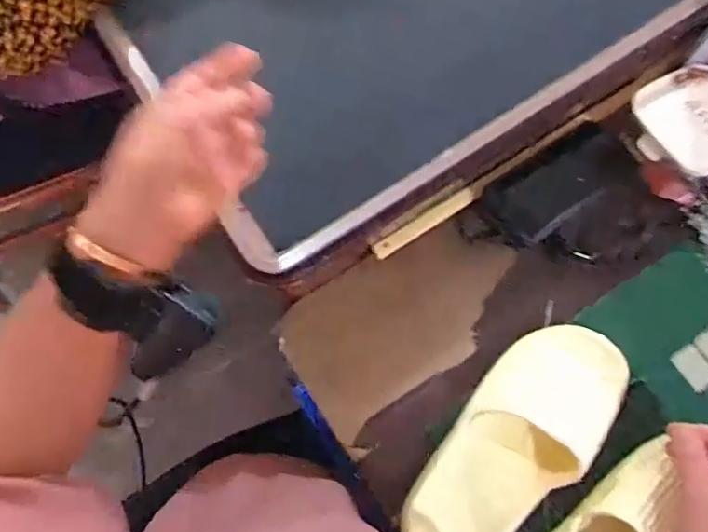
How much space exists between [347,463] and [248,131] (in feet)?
1.035

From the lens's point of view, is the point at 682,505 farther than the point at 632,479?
No

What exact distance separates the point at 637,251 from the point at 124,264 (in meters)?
0.477

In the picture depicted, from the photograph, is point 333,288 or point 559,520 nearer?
point 559,520

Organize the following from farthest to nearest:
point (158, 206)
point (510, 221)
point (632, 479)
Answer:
point (510, 221) > point (632, 479) > point (158, 206)

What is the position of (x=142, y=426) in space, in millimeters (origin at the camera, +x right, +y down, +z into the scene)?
(-442, 333, 1201)

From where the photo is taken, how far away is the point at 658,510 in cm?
45.2

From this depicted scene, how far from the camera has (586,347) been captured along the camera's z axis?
525 mm

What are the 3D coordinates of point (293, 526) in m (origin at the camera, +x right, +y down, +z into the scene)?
(-0.044, 0.191, 0.424)

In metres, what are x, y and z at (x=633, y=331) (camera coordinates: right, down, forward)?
(0.266, 0.062, 0.544)

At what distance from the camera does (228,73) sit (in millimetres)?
372

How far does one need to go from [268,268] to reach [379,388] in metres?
0.162

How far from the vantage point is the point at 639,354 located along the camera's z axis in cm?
54.1

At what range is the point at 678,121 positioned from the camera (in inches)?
21.77

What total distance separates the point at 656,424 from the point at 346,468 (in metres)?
0.286

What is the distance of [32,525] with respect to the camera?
1.065ft

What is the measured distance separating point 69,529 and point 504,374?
0.351 m

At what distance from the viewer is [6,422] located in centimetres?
37.3

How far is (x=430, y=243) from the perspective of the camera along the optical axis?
558 mm

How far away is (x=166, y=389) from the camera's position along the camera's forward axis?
121.8 cm

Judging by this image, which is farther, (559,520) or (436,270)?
(436,270)

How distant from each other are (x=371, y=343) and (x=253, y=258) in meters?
0.151

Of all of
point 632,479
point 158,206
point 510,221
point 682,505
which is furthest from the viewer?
point 510,221
